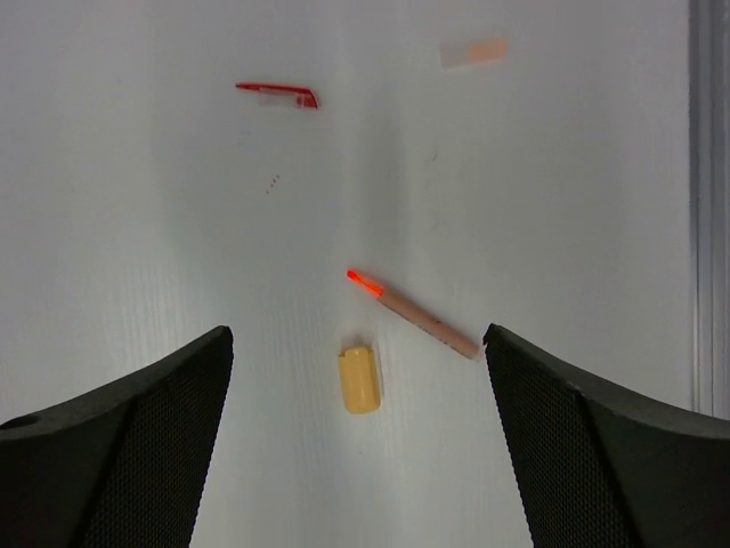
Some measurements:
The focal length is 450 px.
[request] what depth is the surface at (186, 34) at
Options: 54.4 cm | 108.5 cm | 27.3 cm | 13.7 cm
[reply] 27.3 cm
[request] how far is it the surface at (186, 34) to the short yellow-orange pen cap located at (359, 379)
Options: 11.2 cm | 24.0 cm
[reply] 24.0 cm
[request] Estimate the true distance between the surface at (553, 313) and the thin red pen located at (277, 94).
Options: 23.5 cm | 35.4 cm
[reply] 23.5 cm
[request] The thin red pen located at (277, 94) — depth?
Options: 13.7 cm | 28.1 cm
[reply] 28.1 cm
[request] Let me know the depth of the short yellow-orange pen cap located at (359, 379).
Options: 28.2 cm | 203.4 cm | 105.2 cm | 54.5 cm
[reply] 28.2 cm
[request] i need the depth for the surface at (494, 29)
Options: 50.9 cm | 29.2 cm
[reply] 29.2 cm
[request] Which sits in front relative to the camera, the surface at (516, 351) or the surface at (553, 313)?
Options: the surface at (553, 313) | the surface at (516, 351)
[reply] the surface at (516, 351)
